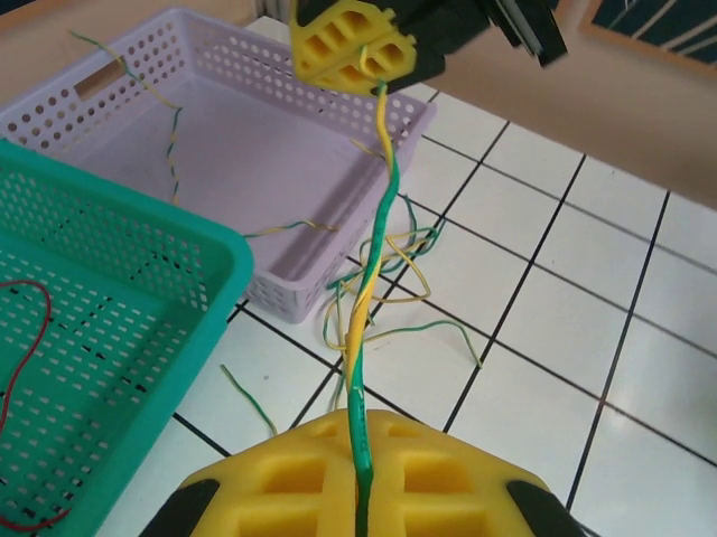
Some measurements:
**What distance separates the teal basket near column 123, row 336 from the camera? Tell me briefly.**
Estimated at 14.4 inches.

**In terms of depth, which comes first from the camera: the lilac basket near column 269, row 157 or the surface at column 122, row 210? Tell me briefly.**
The surface at column 122, row 210.

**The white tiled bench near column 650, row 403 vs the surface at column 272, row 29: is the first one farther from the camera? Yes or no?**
No.

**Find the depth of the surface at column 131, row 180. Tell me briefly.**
Roughly 18.0 inches from the viewpoint.

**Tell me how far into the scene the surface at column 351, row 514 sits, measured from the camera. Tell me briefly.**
Around 2.3 inches.

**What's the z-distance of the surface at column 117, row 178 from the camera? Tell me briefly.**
About 18.0 inches from the camera.

